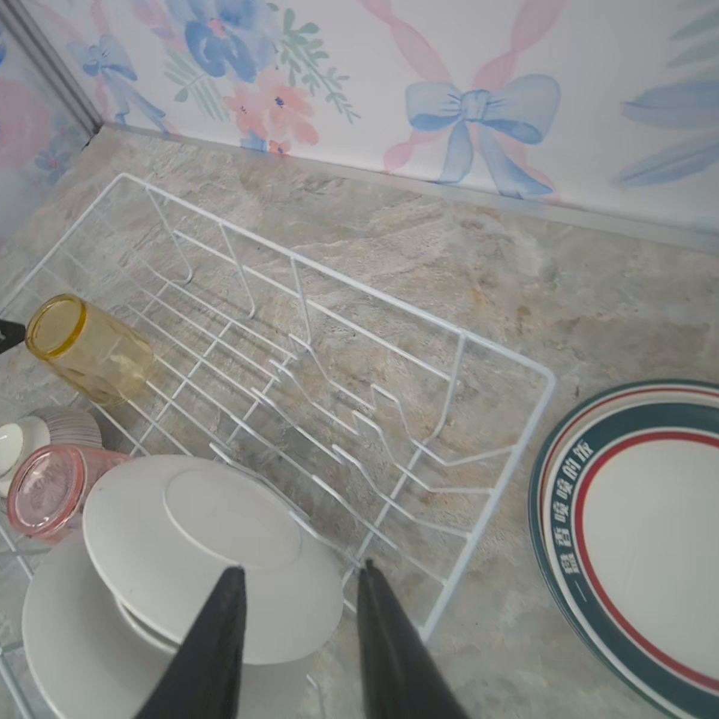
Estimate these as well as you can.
Horizontally, relative to the plate located at (178, 517), is the dish rack located at (314, 383) left or right in the picture?
(A) left
(B) right
Answer: (B) right
vertically in the picture, does the plate located at (178, 517) go down or up to reach the dish rack located at (314, 383)?
(A) up
(B) down
Answer: (A) up
Seen from the camera, does the plate located at (178, 517) have to move closer or farther to get over to the dish rack located at (314, 383)?
(A) farther
(B) closer
Answer: (A) farther
